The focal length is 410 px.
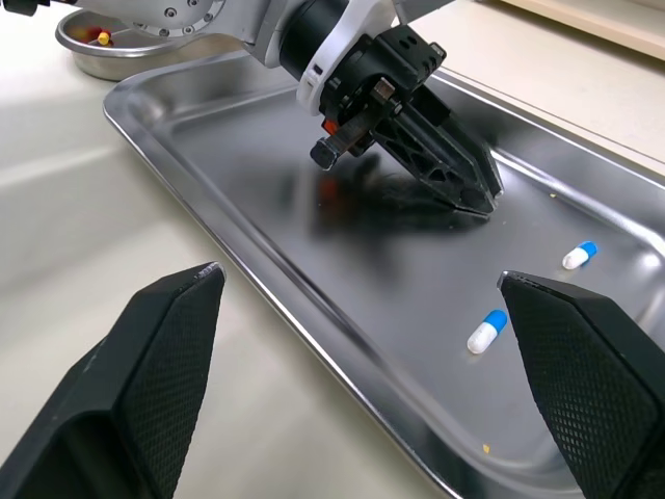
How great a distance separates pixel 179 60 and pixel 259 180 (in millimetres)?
135

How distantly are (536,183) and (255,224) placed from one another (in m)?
0.169

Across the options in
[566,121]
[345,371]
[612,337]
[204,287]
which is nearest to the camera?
[612,337]

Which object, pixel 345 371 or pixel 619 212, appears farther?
pixel 619 212

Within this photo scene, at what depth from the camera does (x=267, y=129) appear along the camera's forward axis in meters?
0.258

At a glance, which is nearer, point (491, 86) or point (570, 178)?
point (570, 178)

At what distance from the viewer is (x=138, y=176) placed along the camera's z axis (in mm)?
218

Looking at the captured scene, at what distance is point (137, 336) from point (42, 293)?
5.10 inches

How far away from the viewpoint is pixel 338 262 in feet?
0.609

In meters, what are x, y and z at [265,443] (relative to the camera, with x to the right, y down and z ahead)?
(-0.022, 0.062, 0.130)

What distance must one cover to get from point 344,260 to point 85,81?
0.241m

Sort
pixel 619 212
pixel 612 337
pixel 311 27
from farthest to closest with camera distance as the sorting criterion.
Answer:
pixel 619 212
pixel 311 27
pixel 612 337

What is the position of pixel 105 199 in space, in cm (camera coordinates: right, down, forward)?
(-11.5, -2.7, 20.3)

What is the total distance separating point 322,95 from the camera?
0.186m

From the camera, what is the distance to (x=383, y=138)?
0.681ft

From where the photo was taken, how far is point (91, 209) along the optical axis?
197 millimetres

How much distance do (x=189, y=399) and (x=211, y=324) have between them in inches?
0.74

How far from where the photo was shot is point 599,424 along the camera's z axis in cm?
6.6

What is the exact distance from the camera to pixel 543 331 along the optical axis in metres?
0.084

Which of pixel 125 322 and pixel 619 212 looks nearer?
pixel 125 322

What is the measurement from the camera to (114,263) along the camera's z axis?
17.5 centimetres

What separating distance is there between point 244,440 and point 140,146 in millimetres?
145

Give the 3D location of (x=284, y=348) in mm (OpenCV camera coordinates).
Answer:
(-19, 37, 154)
